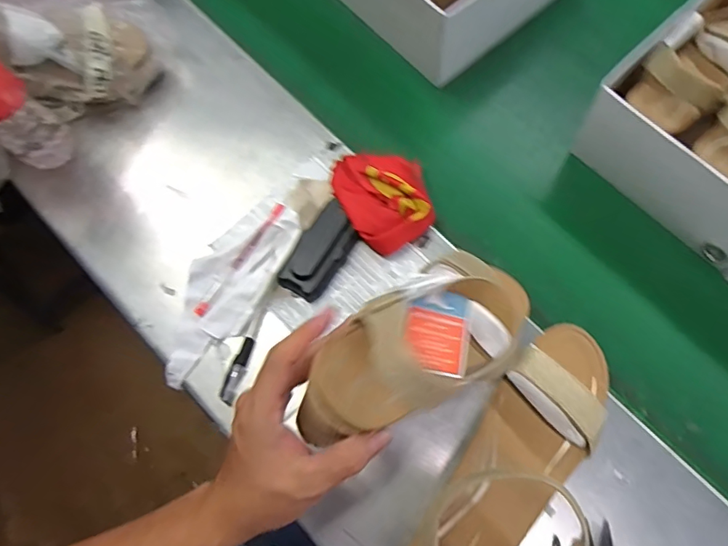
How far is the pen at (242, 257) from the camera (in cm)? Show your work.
Edge pixels: (281, 204), (196, 316)
Real span parallel to the image plane ≈ 14.7 cm
Span in pixels = √((281 − 196)² + (316 − 204)²) = 141 px
Focal length ≈ 490 px
Depth = focal length × real span ÷ span in pixels = 490 × 14.7 ÷ 141 = 51.1 cm
